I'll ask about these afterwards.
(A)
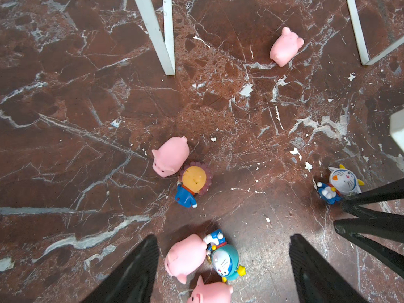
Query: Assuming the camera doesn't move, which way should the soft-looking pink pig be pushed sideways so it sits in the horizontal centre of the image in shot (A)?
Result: left
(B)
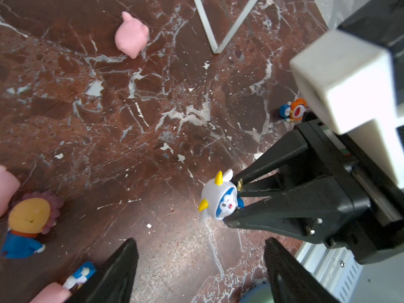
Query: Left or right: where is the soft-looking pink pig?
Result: left
